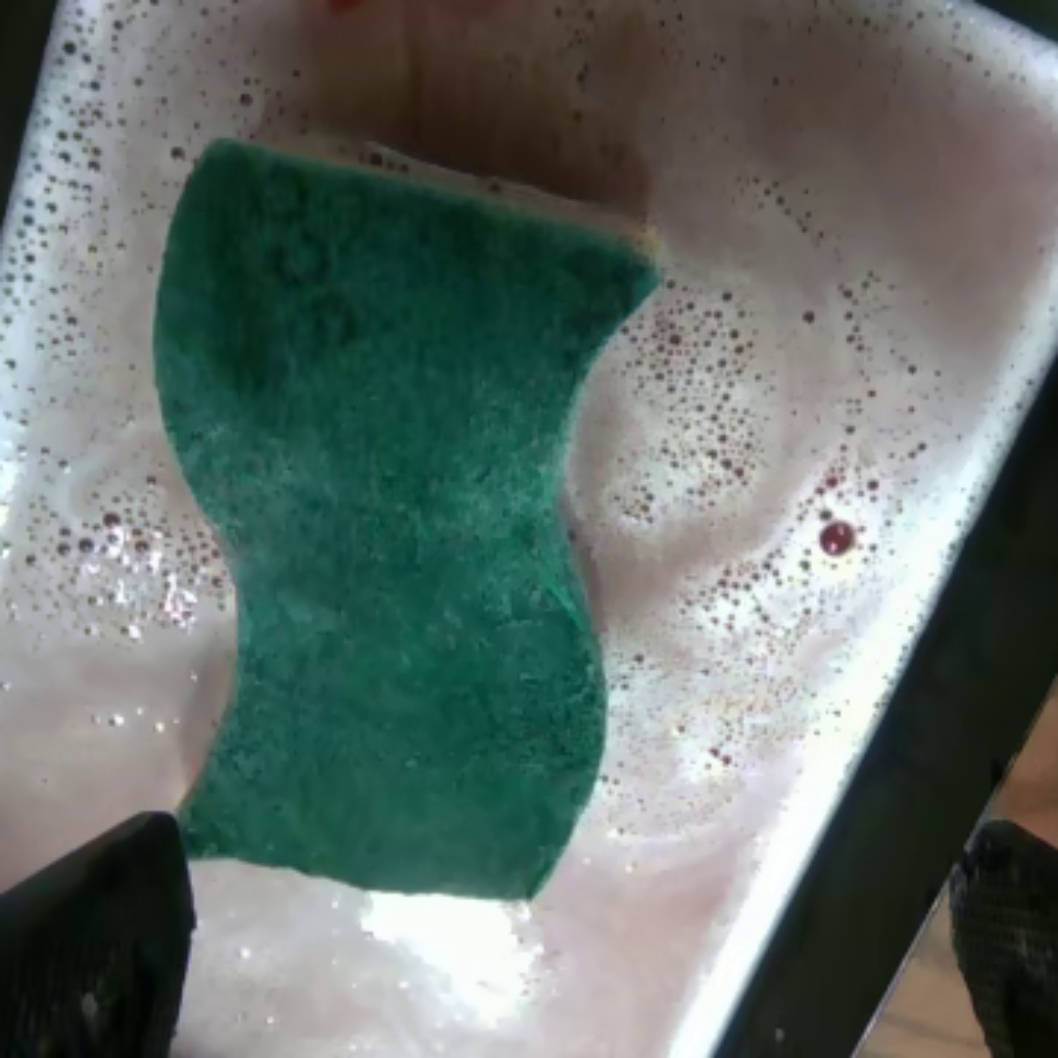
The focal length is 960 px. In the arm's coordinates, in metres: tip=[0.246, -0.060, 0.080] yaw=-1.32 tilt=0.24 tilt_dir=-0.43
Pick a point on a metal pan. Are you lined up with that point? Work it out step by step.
Metal pan: pixel (1009, 589)
Where the gripper would land: (505, 637)
Offset right in the picture ≈ 0.103 m
Offset up in the picture ≈ -0.003 m
Picture right, in the arm's axes = (cos(yaw), sin(yaw)) = (cos(-1.32), sin(-1.32)) = (0.248, -0.969)
Picture up, in the arm's axes = (-sin(yaw), cos(yaw)) = (0.969, 0.248)
Move = offset right × picture right + offset up × picture up = 0.103 × (0.248, -0.969) + (-0.003) × (0.969, 0.248) = (0.023, -0.101) m
New position = tip + move = (0.246, -0.060) + (0.023, -0.101) = (0.269, -0.161) m
Length of the move = √(0.023² + (-0.101)²) = 0.104 m
Lined up (within 0.02 m)? 0.104 ≥ 0.02, so no
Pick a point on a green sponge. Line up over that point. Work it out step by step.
Green sponge: pixel (398, 530)
Where the gripper would land: (505, 637)
Offset right in the picture ≈ -0.017 m
Offset up in the picture ≈ 0.019 m
Picture right, in the arm's axes = (cos(yaw), sin(yaw)) = (cos(-1.32), sin(-1.32)) = (0.248, -0.969)
Picture up, in the arm's axes = (-sin(yaw), cos(yaw)) = (0.969, 0.248)
Move = offset right × picture right + offset up × picture up = -0.017 × (0.248, -0.969) + 0.019 × (0.969, 0.248) = (0.014, 0.021) m
New position = tip + move = (0.246, -0.060) + (0.014, 0.021) = (0.260, -0.039) m
Length of the move = √(0.014² + 0.021²) = 0.025 m
Lined up already (within 0.02 m)? 0.025 ≥ 0.02, so no
